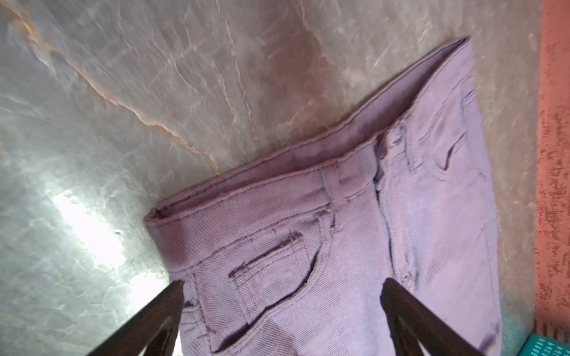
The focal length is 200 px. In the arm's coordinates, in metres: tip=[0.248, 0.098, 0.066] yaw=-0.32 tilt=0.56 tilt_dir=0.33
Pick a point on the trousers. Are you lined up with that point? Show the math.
Trousers: pixel (283, 242)
Spot straight below the gripper: (253, 247)
Offset right in the picture ≈ 0.023 m
Offset up in the picture ≈ -0.002 m
Picture right, in the arm's axes = (cos(yaw), sin(yaw)) = (cos(-0.32), sin(-0.32)) = (0.949, -0.315)
Picture up, in the arm's axes = (-sin(yaw), cos(yaw)) = (0.315, 0.949)
Move = offset right · picture right + offset up · picture up = 0.023 · (0.949, -0.315) + (-0.002) · (0.315, 0.949) = (0.021, -0.009) m
Goal = tip + move = (0.248, 0.098) + (0.021, -0.009) = (0.269, 0.089) m
Distance to move = √(0.021² + (-0.009)²) = 0.023 m
Lined up (within 0.02 m)? 0.023 ≥ 0.02, so no
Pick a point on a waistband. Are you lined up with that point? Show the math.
Waistband: pixel (282, 186)
Spot straight below the gripper: (253, 247)
Offset right in the picture ≈ 0.020 m
Offset up in the picture ≈ 0.038 m
Picture right, in the arm's axes = (cos(yaw), sin(yaw)) = (cos(-0.32), sin(-0.32)) = (0.949, -0.315)
Picture up, in the arm's axes = (-sin(yaw), cos(yaw)) = (0.315, 0.949)
Move = offset right · picture right + offset up · picture up = 0.020 · (0.949, -0.315) + 0.038 · (0.315, 0.949) = (0.031, 0.030) m
Goal = tip + move = (0.248, 0.098) + (0.031, 0.030) = (0.279, 0.128) m
Distance to move = √(0.031² + 0.030²) = 0.043 m
Lined up (within 0.02 m)? 0.043 ≥ 0.02, so no
